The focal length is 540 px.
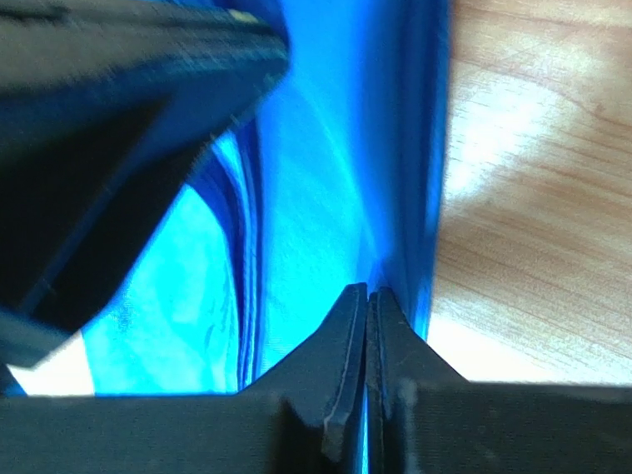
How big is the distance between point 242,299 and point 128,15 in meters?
0.103

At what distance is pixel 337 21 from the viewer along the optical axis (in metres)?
0.123

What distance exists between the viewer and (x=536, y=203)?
0.116 m

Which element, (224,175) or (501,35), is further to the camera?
(224,175)

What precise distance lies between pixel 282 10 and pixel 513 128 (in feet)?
0.203

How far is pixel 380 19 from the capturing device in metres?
0.117

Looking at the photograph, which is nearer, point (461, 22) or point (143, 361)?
point (461, 22)

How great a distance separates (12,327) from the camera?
0.311ft

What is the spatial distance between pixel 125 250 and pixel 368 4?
0.076 metres

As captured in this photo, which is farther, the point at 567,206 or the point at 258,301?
the point at 258,301

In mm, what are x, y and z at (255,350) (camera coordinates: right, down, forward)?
(-20, 39, 189)

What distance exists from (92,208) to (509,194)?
0.086 metres

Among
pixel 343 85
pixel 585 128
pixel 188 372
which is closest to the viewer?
pixel 585 128

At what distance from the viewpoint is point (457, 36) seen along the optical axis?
4.37 inches

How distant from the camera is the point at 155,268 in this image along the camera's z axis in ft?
0.648

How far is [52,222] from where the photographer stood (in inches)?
3.89

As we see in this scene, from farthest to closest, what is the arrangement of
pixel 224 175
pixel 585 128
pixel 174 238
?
pixel 174 238 > pixel 224 175 > pixel 585 128

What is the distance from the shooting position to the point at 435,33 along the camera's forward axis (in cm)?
11.3

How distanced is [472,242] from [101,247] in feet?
0.280

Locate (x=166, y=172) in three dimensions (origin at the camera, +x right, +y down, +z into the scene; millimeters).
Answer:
(-33, -14, 124)

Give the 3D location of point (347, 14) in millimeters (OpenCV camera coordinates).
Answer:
(7, -50, 121)

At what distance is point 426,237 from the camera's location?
0.137 metres
